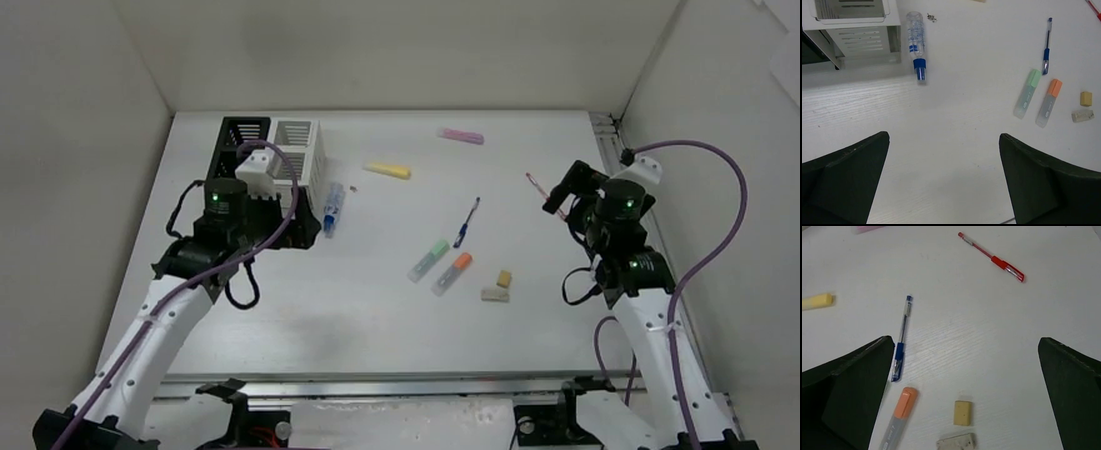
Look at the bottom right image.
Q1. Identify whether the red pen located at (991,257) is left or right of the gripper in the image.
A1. Going by the photo, right.

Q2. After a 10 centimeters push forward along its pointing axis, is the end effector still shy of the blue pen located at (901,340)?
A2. Yes

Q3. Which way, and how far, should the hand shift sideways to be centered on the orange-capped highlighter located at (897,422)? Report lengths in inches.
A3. 4.1 inches left, more or less.

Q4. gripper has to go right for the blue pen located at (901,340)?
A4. No

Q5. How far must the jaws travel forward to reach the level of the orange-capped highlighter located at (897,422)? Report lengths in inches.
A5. 1.3 inches more.

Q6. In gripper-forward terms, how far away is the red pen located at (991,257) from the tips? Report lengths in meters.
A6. Around 0.248 meters forward.

